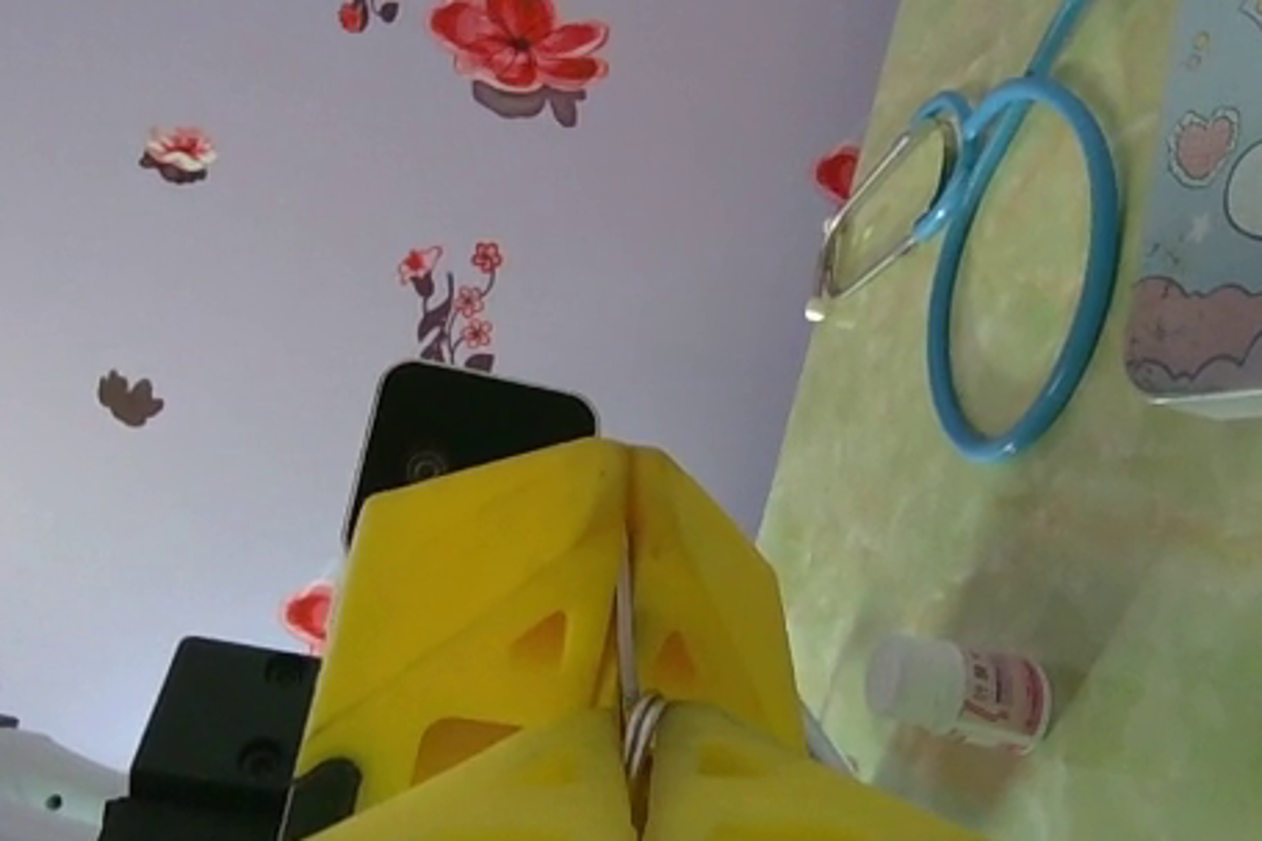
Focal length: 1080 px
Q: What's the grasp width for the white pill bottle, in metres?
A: About 0.027 m
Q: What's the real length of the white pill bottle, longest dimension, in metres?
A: About 0.055 m
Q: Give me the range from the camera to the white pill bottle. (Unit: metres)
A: About 0.326 m
